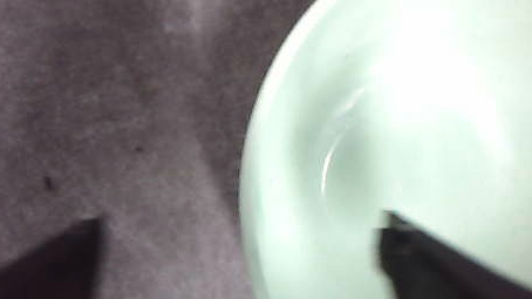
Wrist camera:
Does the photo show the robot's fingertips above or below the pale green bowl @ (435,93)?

below

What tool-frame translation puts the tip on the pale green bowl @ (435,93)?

6.7 centimetres right, 1.5 centimetres up and 7.4 centimetres forward

